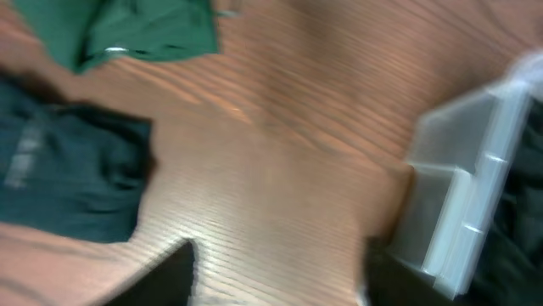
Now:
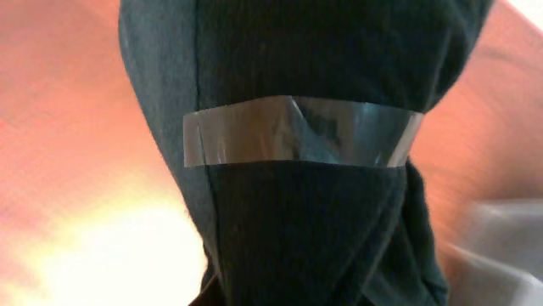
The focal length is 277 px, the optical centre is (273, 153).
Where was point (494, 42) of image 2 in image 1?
out of view
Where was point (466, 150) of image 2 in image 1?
[410, 63]
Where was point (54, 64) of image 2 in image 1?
out of view
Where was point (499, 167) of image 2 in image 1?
[451, 71]
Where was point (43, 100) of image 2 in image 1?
out of view
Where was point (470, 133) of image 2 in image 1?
[412, 44]
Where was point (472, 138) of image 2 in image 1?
[414, 49]
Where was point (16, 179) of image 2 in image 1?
out of view
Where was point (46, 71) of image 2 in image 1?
out of view
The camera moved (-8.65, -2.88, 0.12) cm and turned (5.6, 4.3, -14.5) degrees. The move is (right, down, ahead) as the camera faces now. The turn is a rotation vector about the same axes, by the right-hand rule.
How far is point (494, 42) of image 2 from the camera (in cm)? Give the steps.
Match in image 1: out of view, so can't triangulate
Depth ≈ 36.5 cm
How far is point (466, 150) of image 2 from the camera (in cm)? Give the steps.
Match in image 1: (410, 63)
Lens distortion: small
With the camera's turn undone = (410, 63) rotated by (-5.6, -4.3, 14.5) degrees = (396, 127)
Disparity in x = 396 − 466 = -70 px
Pixels from centre = 396 − 273 = 123 px
Depth = (focal length × move right − pixels from centre × move ahead) / disparity = (277 × (-8.65) − 123 × 0.12) / (-70) = (-2396.05 − 14.76) / (-70) = -2410.81 / (-70) = 34.4 cm
